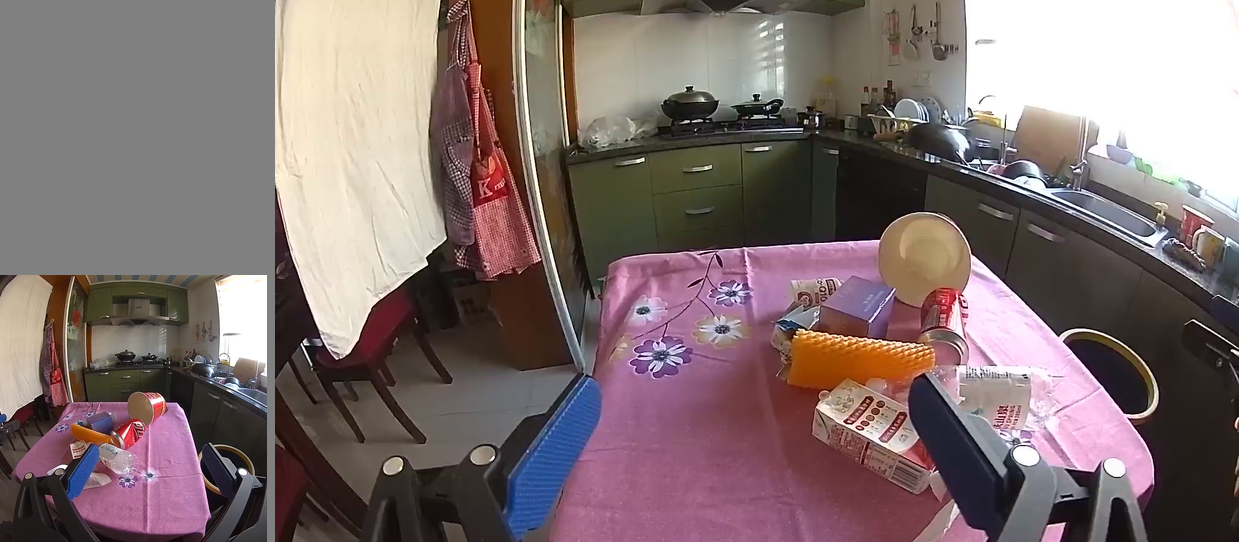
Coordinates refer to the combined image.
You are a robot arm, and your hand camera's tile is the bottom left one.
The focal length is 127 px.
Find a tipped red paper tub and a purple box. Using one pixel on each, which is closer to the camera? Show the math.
Tipped red paper tub: at (148, 407), depth ≈ 43.9 cm
Purple box: at (100, 421), depth ≈ 37.8 cm
Compare the depths: 37.8 < 43.9
Answer: purple box
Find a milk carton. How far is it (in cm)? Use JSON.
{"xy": [78, 448], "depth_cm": 31.4}
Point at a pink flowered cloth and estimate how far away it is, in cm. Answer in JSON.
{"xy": [160, 491], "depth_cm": 24.0}
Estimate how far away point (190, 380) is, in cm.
118.7
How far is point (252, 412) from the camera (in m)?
0.509
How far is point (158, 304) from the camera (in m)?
1.805
